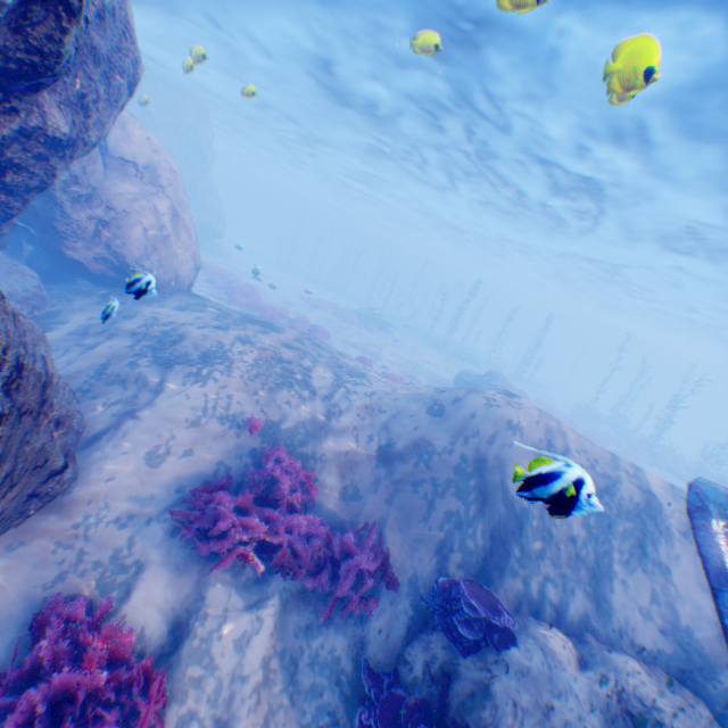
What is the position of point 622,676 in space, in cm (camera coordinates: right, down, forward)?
(361, 436, 508)

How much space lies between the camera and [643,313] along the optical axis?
43.9 metres

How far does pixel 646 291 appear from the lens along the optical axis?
110 ft

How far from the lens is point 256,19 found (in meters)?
16.3

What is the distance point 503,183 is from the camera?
74.5 ft

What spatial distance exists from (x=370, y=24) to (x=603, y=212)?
15593 mm

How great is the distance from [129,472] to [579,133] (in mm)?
18417

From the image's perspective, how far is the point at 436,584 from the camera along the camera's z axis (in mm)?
5707

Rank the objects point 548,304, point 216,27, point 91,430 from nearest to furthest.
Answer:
point 91,430
point 216,27
point 548,304

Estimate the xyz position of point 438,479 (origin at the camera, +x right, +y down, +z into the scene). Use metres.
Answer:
(1.45, 2.24, 7.07)

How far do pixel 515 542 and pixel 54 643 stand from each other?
656 centimetres

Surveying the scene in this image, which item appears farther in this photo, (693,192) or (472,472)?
(693,192)

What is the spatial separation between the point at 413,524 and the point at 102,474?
17.2 feet

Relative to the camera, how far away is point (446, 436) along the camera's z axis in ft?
25.2

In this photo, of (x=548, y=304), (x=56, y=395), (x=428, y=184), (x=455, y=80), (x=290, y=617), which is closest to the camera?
(x=56, y=395)

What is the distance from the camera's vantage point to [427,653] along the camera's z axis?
5.15 metres

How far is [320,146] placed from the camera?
32.2 meters

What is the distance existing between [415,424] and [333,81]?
19520 mm

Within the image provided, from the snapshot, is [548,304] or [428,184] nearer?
[428,184]

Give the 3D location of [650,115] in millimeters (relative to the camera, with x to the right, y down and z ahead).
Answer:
(9259, -8044, 11781)

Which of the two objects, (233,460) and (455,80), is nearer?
(233,460)

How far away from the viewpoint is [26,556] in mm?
4520

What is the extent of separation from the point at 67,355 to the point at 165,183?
299 inches
